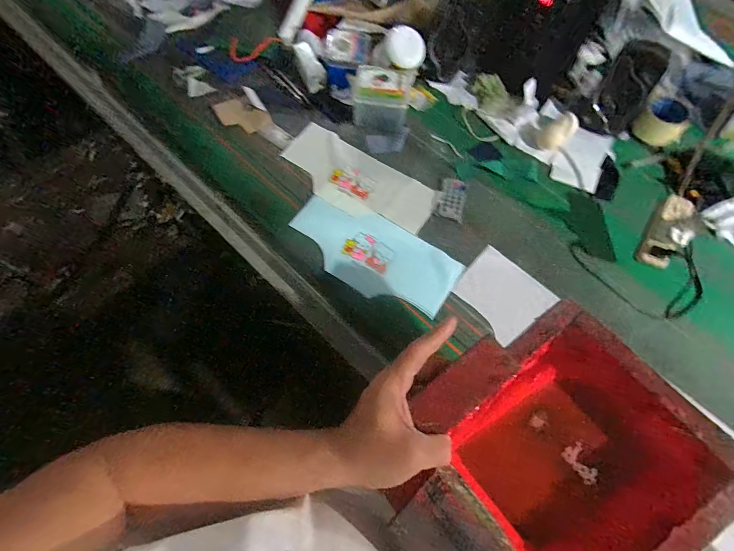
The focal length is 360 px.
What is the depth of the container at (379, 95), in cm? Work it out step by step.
Edges: (382, 67), (382, 134)
Real span ≈ 12.8 cm
Span in the image = 134 - 67 = 67 px
Depth = focal length * real span / span in the image = 360 * 12.8 / 67 = 68.8 cm
